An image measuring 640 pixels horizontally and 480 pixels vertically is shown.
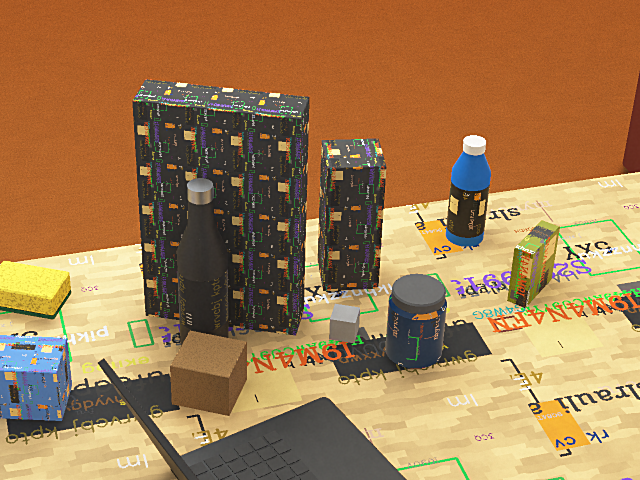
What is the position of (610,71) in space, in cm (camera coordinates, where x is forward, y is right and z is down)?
(403.9, 89.1, -51.7)

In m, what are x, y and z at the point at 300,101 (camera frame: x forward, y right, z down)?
(1.509, -0.022, -0.159)

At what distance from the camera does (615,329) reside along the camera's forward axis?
1683 millimetres

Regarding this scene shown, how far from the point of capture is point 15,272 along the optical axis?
1689 mm

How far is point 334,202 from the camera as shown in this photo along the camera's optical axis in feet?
5.42

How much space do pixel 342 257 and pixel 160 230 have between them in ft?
0.82

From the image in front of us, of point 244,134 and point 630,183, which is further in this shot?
point 630,183

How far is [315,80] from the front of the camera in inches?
155.07

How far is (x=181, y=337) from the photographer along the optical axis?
162.1cm

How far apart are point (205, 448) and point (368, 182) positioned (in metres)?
0.40

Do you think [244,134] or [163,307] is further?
[163,307]

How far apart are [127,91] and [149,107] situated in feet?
7.86

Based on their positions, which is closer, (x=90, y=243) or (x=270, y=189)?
(x=270, y=189)

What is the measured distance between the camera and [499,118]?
3781 mm

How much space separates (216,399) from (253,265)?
0.585 ft

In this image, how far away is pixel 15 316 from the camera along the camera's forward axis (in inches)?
65.79

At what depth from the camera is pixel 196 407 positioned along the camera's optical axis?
153.6 cm
